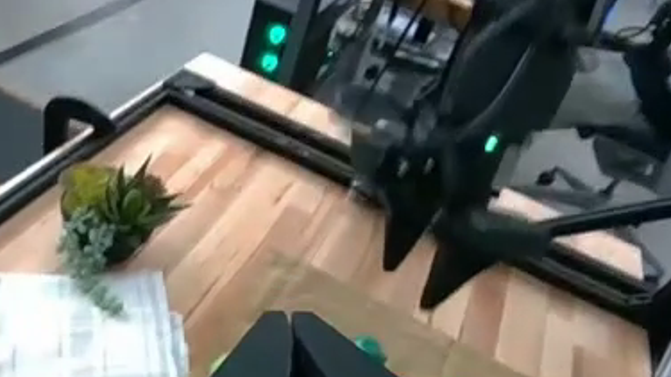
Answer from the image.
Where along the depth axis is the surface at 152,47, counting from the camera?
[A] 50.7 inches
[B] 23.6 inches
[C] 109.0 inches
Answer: C
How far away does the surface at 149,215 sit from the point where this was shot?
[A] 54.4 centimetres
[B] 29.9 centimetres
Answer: A
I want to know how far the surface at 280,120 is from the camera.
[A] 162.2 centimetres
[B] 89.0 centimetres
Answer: B
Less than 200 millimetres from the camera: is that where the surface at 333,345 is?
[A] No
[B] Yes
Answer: B
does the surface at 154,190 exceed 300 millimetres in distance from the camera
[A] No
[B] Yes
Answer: B
